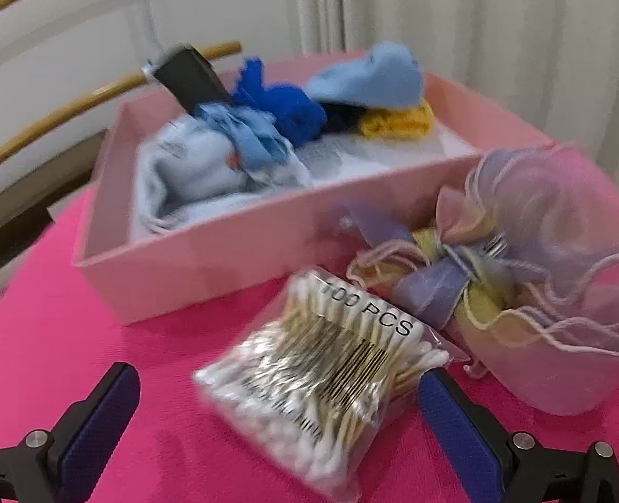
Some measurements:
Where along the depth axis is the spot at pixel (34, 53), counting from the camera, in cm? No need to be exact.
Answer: 75
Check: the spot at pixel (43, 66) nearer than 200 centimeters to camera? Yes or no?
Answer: Yes
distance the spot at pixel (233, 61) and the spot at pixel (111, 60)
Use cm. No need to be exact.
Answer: 50
